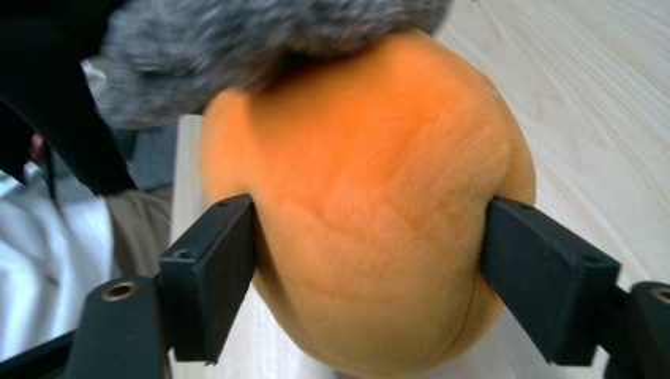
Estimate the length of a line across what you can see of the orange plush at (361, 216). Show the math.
Real span: about 7.9 cm
Endpoints: (258, 252), (530, 160)
Apparent span = sqrt((530 - 258)^2 + (252 - 160)^2) = 287 px
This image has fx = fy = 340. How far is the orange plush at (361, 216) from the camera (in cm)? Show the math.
Distance = focal length * real span / apparent span = 340 * 7.9 / 287 = 9.4 cm
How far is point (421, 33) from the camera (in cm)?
9.6
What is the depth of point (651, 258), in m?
0.160
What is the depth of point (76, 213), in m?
0.306
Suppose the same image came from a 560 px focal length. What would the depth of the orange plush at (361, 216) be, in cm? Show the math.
Distance = focal length * real span / apparent span = 560 * 7.9 / 287 = 15.4 cm
